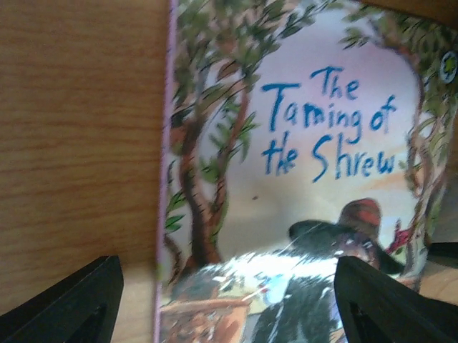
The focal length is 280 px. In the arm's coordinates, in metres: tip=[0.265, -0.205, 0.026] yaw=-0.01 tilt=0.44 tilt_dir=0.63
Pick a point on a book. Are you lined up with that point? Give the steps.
Book: pixel (310, 108)
Where the gripper would land: (217, 258)
Offset right in the picture ≈ 0.038 m
Offset up in the picture ≈ 0.055 m
Picture right, in the arm's axes = (cos(yaw), sin(yaw)) = (cos(-0.01), sin(-0.01)) = (1.000, -0.010)
Picture up, in the arm's axes = (-sin(yaw), cos(yaw)) = (0.010, 1.000)
Move = offset right * picture right + offset up * picture up = 0.038 * (1.000, -0.010) + 0.055 * (0.010, 1.000) = (0.039, 0.055) m
Goal = tip + move = (0.265, -0.205) + (0.039, 0.055) = (0.304, -0.150) m
Length of the move = sqrt(0.039^2 + 0.055^2) = 0.067 m
Lined up (within 0.02 m)? 0.067 >= 0.02, so no
